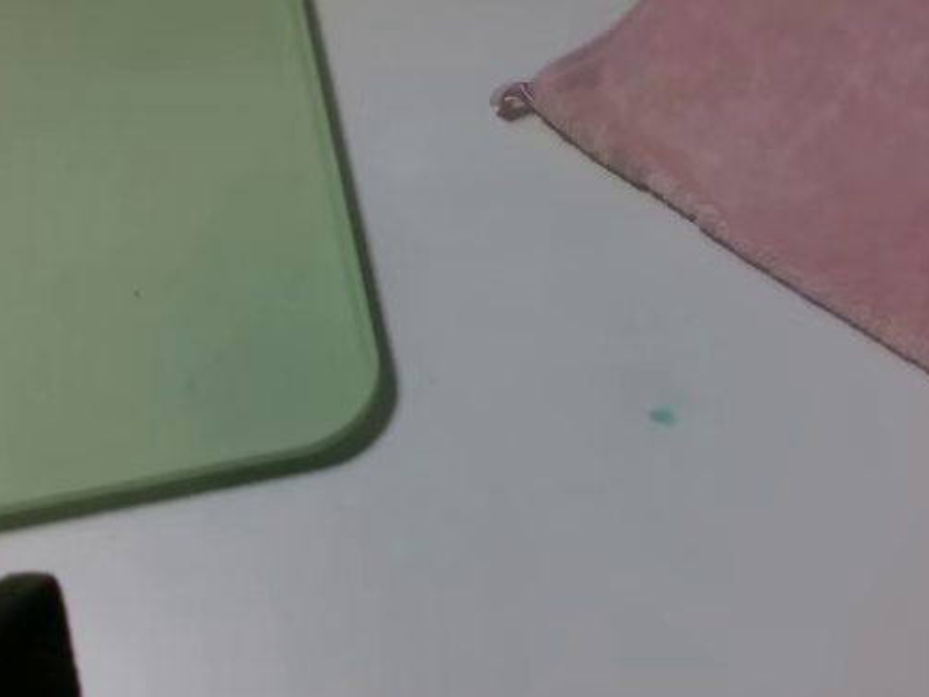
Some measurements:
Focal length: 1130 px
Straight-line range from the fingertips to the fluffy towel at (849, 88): 44 cm.
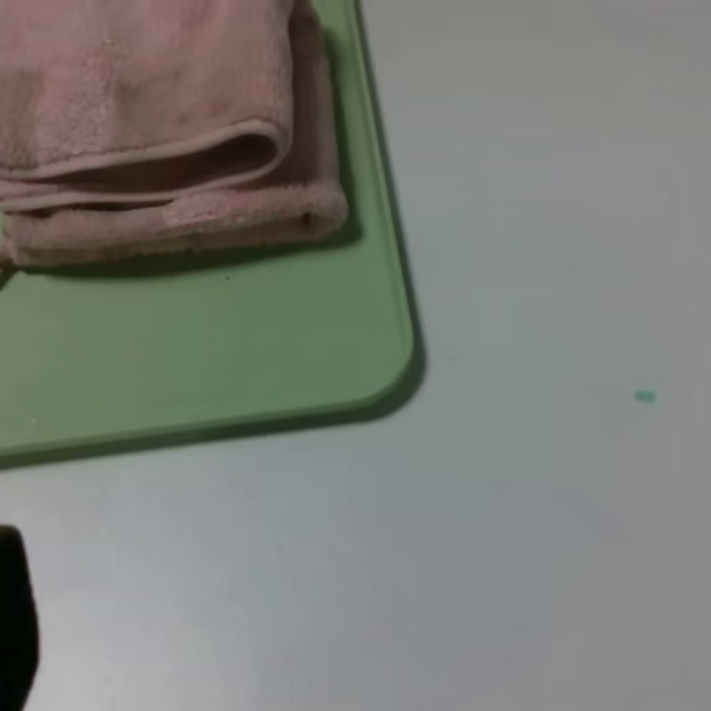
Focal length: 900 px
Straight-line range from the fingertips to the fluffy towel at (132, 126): 35 cm.
